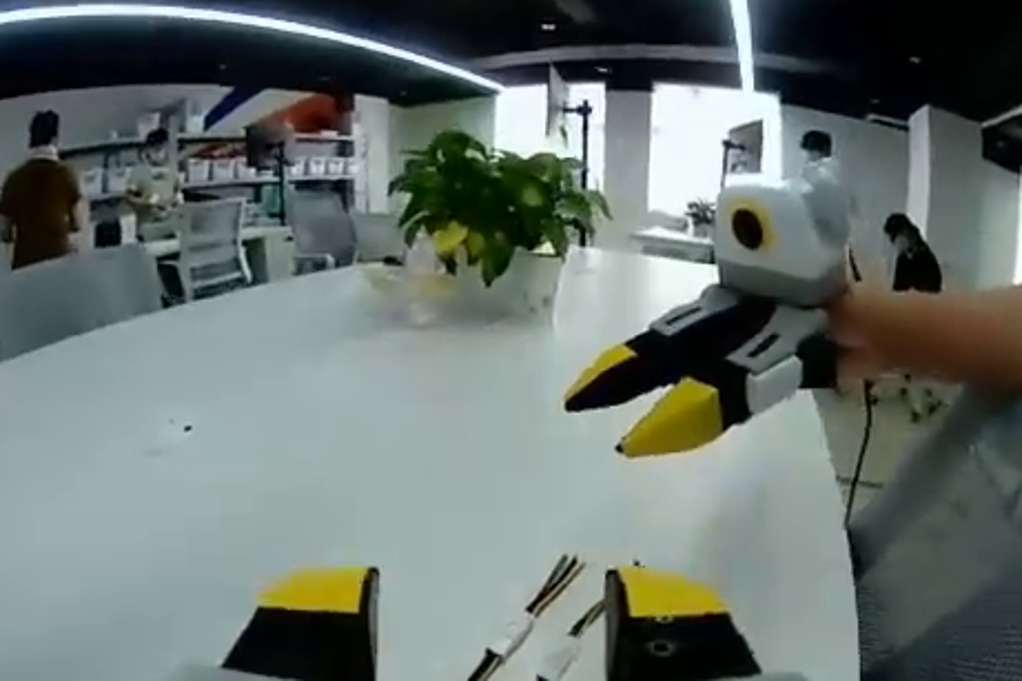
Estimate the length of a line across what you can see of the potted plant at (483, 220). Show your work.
Real size ≈ 23.8 cm
Edge pixels: (449, 271), (526, 157)
Size in pixels = √((526 − 449)² + (271 − 157)²) = 138 px
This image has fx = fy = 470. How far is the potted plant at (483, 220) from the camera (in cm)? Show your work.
Distance from the camera = focal length × real size / size in pixels = 470 × 23.8 / 138 = 81.1 cm
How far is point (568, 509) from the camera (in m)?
0.336
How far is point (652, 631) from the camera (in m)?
0.076
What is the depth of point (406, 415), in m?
0.468
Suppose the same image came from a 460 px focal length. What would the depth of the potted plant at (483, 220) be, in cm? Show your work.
Distance from the camera = focal length × real size / size in pixels = 460 × 23.8 / 138 = 79.3 cm
